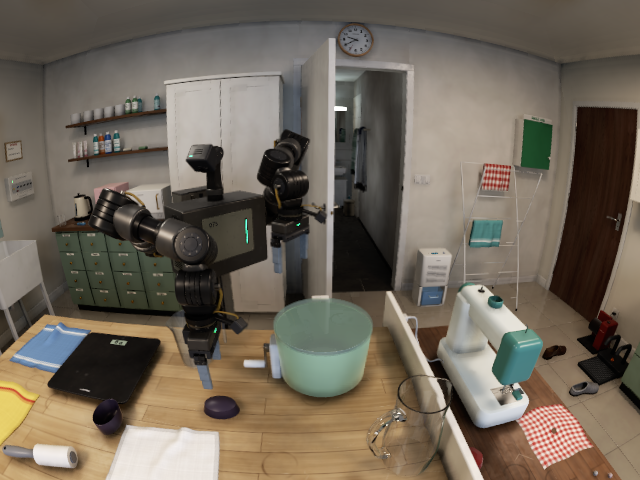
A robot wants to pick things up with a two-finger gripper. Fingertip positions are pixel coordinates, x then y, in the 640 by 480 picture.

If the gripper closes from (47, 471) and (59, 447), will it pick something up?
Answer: Yes

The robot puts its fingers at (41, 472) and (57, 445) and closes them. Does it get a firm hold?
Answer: Yes

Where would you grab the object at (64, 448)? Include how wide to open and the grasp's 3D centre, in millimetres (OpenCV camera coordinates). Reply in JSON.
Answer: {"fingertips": [[67, 474], [73, 444]], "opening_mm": 90, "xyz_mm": [-555, 485, 463]}

